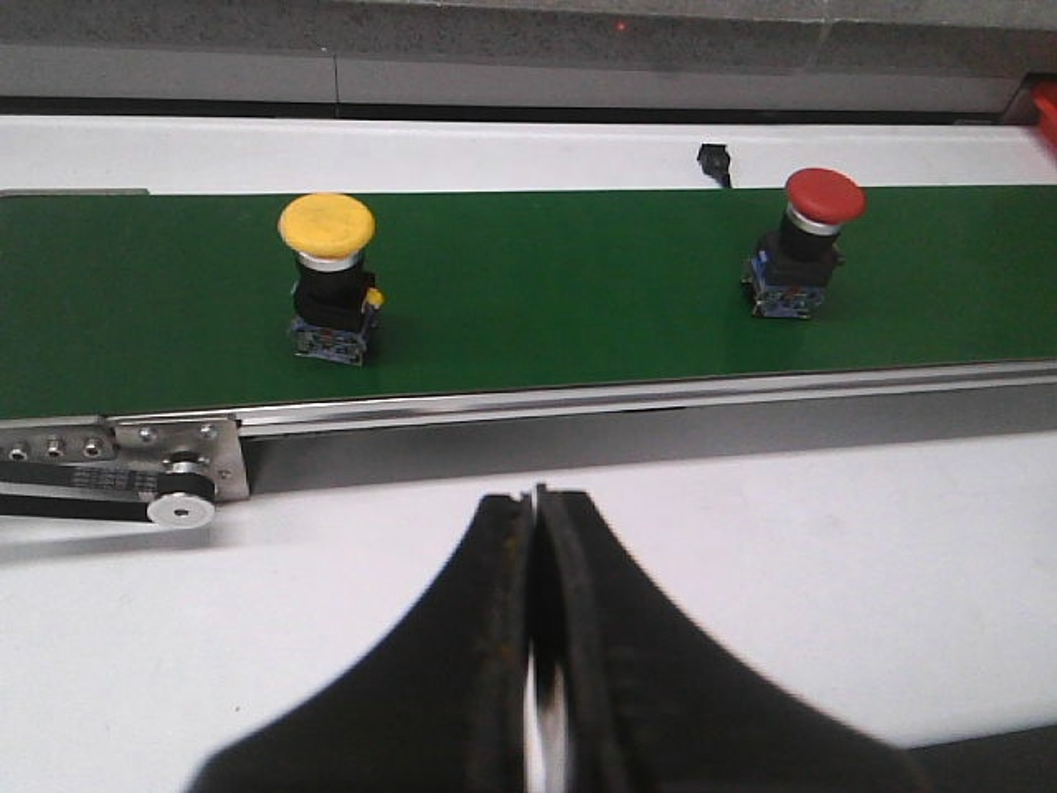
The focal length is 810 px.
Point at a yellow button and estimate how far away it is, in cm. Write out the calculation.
Pixel: (321, 223)
Opposite edges: (279, 226), (374, 226)
Apparent size = 374 - 279 = 95 px
Physical size: about 3.8 cm
Depth = focal length * physical size / apparent size = 810 * 3.8 / 95 = 32.4 cm
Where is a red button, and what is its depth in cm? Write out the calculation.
Pixel: (823, 194)
Opposite edges: (788, 196), (864, 196)
Apparent size = 864 - 788 = 76 px
Physical size: about 3.6 cm
Depth = focal length * physical size / apparent size = 810 * 3.6 / 76 = 38.4 cm
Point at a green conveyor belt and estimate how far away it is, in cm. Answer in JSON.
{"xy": [144, 304], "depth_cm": 38.8}
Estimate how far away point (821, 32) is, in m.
0.623
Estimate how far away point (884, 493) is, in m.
0.449
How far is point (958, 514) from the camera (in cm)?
44.5
